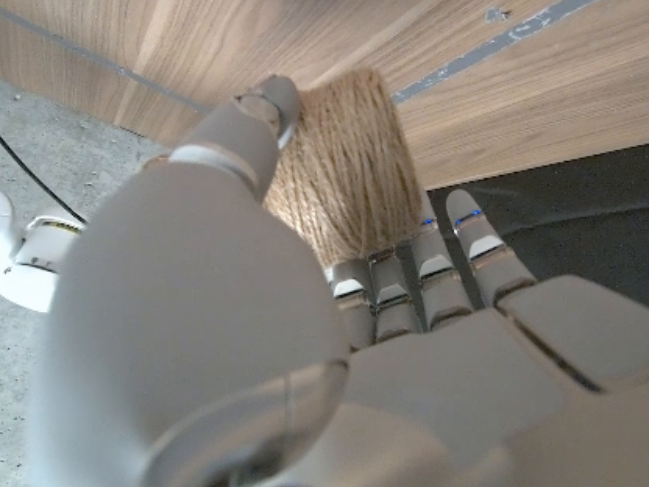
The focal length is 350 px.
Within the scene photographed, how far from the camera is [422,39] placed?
1.142ft

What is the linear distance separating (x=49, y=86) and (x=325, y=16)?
51.4 cm

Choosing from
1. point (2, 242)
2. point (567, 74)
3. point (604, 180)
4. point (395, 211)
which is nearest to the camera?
point (395, 211)

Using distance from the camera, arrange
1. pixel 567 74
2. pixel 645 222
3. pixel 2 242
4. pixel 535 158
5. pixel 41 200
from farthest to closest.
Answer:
pixel 41 200, pixel 535 158, pixel 645 222, pixel 567 74, pixel 2 242

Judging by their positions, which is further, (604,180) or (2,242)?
(604,180)

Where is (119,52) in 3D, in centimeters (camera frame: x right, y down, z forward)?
(-26.4, -22.7, 47.6)

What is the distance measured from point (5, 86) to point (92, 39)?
29.0 cm

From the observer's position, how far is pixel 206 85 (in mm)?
505

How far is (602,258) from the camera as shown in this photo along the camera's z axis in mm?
432

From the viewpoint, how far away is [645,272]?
0.39 meters

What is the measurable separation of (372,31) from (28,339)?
0.69m

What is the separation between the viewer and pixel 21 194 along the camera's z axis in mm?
624

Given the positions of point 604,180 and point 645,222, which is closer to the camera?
point 645,222

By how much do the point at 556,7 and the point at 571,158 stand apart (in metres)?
0.27

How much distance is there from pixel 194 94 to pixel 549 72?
0.47 metres

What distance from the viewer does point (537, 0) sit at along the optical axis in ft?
0.93

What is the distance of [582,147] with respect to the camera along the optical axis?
459mm

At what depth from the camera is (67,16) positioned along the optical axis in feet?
1.41

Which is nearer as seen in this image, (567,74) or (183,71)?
(567,74)

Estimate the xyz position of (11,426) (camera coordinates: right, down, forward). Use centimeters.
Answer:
(-50.6, 27.5, 59.1)

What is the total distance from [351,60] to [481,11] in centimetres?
14.2

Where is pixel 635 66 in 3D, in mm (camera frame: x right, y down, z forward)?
(302, -158, 322)

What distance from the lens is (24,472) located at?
1.952 feet
